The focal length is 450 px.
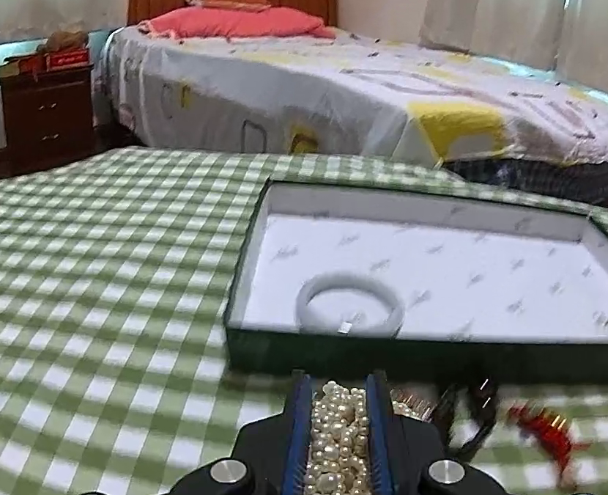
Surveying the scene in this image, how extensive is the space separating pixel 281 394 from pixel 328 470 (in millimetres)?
127

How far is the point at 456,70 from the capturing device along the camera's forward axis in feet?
4.18

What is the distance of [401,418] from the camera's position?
9.3 centimetres

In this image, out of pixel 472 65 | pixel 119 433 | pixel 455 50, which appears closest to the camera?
pixel 119 433

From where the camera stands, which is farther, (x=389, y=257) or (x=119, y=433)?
(x=389, y=257)

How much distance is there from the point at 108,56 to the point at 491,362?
7.415 feet

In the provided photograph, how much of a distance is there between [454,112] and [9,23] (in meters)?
2.16

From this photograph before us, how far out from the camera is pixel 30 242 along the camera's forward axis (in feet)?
1.16

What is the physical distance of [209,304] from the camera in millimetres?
294

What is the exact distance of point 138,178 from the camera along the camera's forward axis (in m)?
0.48

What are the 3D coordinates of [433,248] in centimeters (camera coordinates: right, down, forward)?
(11.0, 0.0, 37.6)

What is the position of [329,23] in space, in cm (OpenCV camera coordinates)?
(14.4, -149.1, 275.1)

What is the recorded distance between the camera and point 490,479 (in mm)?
69

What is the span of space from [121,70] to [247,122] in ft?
3.93

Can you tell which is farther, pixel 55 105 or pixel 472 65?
pixel 55 105

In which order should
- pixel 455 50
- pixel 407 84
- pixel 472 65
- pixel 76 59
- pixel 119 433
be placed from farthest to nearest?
pixel 455 50, pixel 76 59, pixel 472 65, pixel 407 84, pixel 119 433

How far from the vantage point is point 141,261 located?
0.33 m

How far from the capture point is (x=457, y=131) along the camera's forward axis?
64.9 cm

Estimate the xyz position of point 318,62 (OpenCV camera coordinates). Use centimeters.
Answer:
(2.7, -42.6, 98.2)

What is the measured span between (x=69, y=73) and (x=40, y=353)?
195.6cm

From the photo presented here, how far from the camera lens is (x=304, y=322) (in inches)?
10.70

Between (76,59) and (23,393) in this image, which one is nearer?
(23,393)

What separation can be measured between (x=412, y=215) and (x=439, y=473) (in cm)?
35.3
